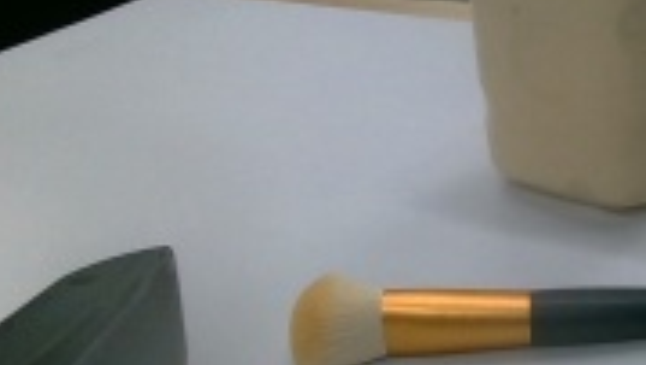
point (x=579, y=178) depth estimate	29.0 cm
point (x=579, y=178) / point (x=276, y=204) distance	13.4 cm
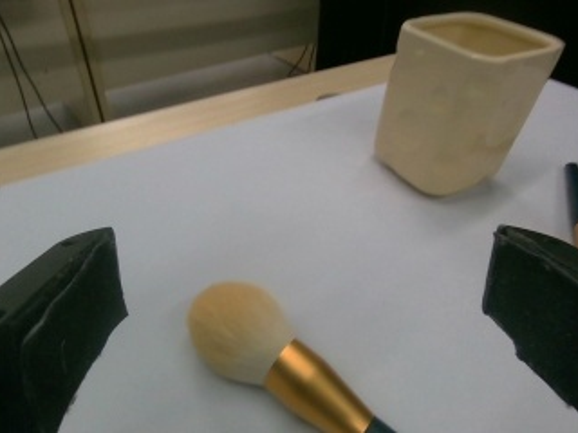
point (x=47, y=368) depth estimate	6.2 cm
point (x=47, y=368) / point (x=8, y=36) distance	135.5 cm
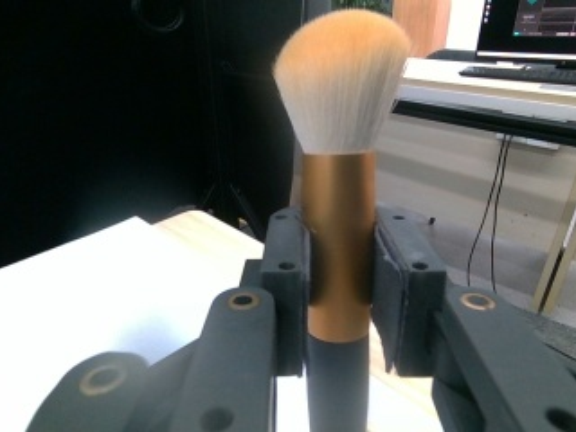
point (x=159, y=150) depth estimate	146.0 cm
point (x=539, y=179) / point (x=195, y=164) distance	122.1 cm
